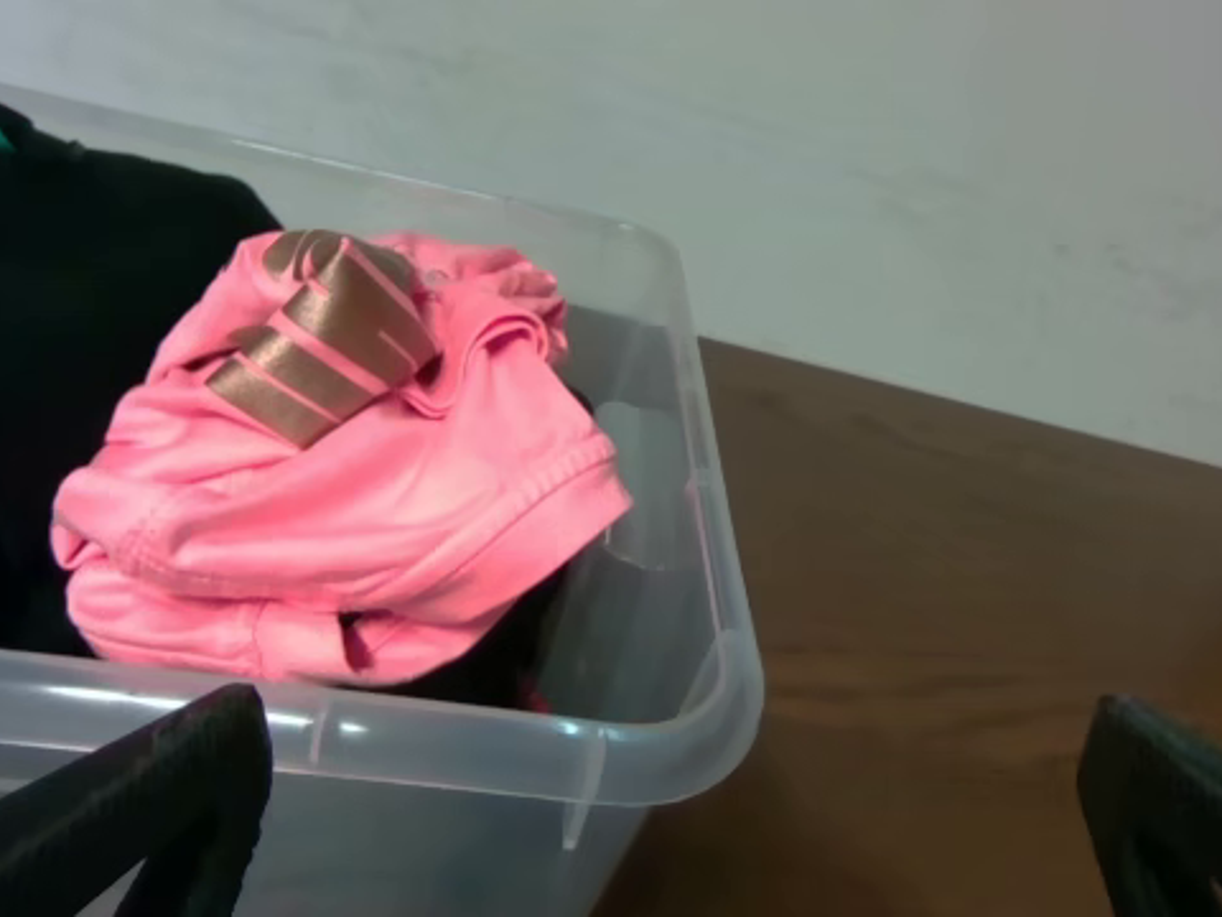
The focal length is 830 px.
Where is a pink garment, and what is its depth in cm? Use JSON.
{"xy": [235, 536], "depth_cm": 16.0}
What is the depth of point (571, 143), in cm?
53.4
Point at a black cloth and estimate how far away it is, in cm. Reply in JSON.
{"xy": [49, 245], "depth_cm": 21.6}
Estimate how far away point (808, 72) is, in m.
0.512
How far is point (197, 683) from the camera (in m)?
0.133
